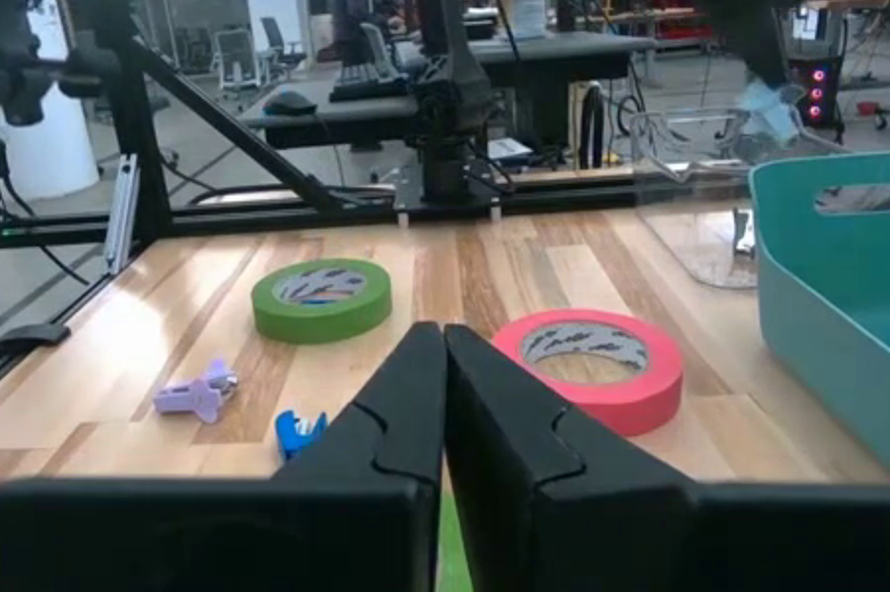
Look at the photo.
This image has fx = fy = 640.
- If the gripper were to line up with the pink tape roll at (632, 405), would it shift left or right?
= right
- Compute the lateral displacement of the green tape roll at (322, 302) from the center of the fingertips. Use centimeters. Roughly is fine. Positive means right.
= -6
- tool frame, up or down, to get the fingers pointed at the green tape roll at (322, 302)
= down
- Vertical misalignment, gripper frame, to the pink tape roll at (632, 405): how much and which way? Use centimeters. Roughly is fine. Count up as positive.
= -16
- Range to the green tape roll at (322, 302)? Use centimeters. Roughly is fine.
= 52
